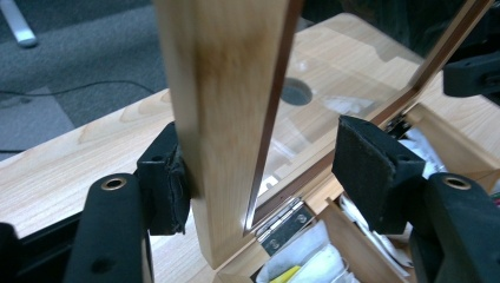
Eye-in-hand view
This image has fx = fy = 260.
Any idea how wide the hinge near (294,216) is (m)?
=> 0.015 metres
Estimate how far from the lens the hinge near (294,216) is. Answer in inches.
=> 6.0 inches
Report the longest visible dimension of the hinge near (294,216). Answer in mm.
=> 37 millimetres
